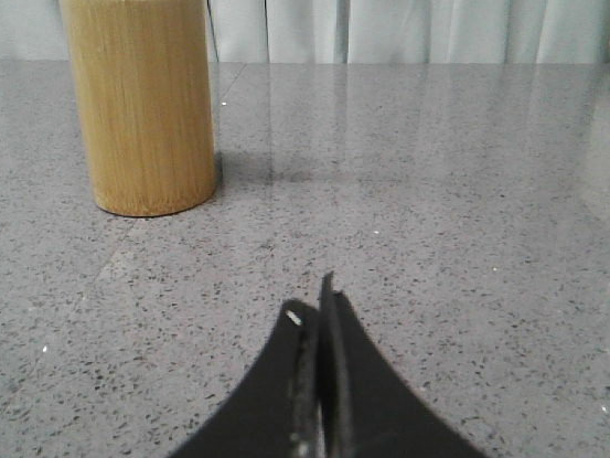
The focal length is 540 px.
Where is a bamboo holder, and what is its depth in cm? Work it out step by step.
Location: (146, 98)
Opposite edges: (77, 105), (209, 96)
Size in the image = √((209 − 77)² + (105 − 96)²) = 132 px
True size ≈ 7.8 cm
Depth = focal length × true size / size in the image = 540 × 7.8 / 132 = 31.9 cm
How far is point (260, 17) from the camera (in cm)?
73.0
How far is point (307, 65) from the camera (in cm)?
73.7
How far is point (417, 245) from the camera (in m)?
0.311
